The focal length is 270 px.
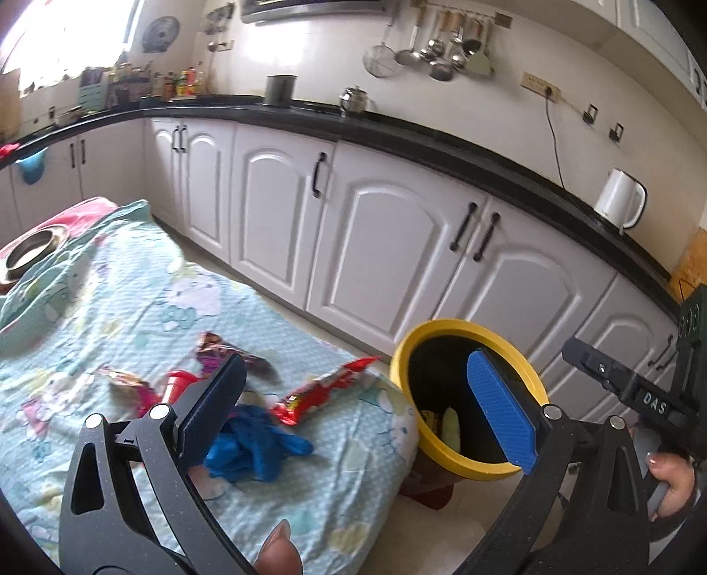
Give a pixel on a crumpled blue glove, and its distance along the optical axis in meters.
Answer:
(261, 445), 0.162 meters

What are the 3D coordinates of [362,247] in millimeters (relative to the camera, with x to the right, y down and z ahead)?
(26, -96, 750)

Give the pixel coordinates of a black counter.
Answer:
[442,146]

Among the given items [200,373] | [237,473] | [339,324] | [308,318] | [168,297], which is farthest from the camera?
[308,318]

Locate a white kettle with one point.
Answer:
[619,204]

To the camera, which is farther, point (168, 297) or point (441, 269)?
point (441, 269)

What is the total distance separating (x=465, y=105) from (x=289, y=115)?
0.73 metres

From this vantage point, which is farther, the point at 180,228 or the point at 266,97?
the point at 180,228

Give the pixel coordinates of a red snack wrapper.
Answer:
(323, 392)

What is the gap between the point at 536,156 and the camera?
0.84 m

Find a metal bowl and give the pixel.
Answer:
(31, 252)

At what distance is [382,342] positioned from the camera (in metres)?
0.88

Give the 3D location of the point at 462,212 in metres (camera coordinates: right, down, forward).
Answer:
(0.253, -0.159, 0.582)

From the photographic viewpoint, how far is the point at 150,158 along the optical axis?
1.07 m

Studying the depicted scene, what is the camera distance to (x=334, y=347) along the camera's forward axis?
309 mm

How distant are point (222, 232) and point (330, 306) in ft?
1.83

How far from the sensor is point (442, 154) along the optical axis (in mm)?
526

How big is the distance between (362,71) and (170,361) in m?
1.31

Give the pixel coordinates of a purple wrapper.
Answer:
[211,362]

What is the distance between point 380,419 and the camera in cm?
22.8

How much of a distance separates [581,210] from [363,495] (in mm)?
1214

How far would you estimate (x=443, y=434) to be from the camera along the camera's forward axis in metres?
0.44

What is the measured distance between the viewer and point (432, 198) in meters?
0.60
